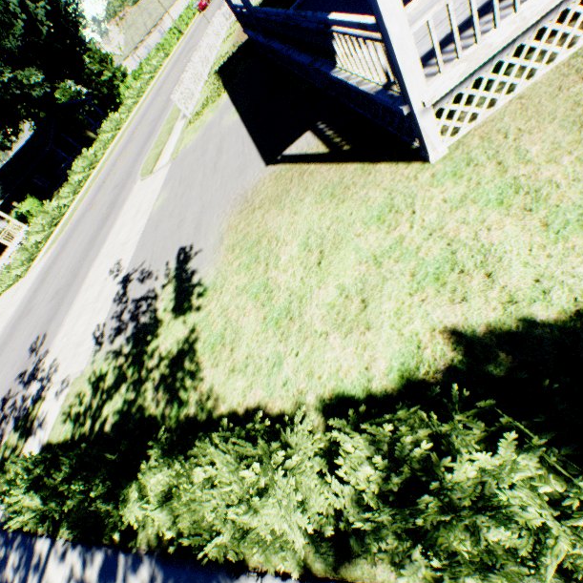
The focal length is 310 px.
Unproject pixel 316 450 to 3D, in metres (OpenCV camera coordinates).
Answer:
(0.28, 1.82, 3.53)

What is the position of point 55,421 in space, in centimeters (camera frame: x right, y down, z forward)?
(-596, 327, 773)

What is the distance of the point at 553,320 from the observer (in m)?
2.97

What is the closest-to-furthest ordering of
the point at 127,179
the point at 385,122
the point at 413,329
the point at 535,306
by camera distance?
the point at 535,306
the point at 413,329
the point at 385,122
the point at 127,179

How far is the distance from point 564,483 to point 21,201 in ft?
178

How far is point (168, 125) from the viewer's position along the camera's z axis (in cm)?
1841

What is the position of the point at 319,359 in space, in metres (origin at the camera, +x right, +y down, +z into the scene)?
(0.38, 0.94, 4.28)

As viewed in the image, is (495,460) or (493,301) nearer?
(495,460)

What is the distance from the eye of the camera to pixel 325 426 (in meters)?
3.76

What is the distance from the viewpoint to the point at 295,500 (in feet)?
9.70

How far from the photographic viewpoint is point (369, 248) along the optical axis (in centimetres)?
473

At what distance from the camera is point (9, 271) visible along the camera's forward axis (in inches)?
843

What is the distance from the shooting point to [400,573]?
2.58 m

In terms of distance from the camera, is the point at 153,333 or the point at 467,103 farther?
the point at 153,333

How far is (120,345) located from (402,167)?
775cm

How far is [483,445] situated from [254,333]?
3622mm

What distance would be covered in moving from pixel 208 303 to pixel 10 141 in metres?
65.8

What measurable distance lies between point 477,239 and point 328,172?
139 inches

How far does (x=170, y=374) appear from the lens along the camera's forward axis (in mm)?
6095

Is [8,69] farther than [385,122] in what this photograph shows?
Yes

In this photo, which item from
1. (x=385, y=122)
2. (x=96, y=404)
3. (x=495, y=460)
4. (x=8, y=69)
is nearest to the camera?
(x=495, y=460)

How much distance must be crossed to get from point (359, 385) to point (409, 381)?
1.99ft

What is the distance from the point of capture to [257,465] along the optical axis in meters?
3.22
